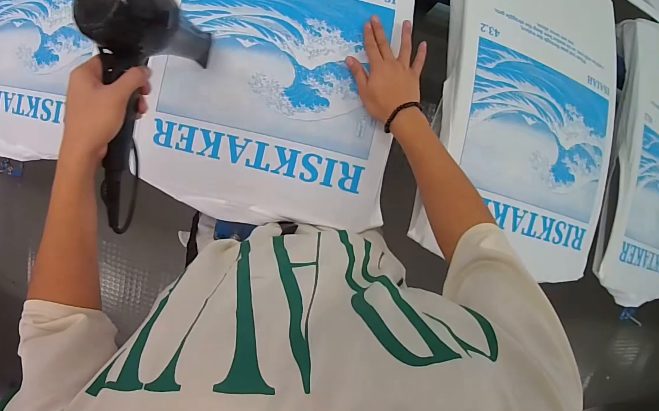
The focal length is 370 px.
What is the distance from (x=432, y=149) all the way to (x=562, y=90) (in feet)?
1.205

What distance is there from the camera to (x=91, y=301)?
1.018 ft

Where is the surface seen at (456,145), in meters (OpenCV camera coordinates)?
(0.217, -0.093, 0.585)

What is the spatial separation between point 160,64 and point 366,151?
1.203 ft

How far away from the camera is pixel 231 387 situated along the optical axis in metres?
0.192

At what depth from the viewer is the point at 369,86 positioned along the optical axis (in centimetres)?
51.7

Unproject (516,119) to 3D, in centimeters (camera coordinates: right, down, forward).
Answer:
(34.5, -13.9, 58.4)

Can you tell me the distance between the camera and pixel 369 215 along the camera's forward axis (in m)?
0.596

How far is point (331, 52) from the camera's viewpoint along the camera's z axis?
54.2 cm

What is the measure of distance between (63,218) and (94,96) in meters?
0.125

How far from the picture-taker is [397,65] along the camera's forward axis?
0.513 metres

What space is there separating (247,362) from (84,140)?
0.249 meters

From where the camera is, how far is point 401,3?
1.757ft

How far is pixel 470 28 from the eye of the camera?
0.554m

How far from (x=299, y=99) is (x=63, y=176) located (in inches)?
14.50

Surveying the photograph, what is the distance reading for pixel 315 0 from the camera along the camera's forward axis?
0.527m

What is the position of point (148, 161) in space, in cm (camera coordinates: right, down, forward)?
(-29.9, -7.2, 55.4)
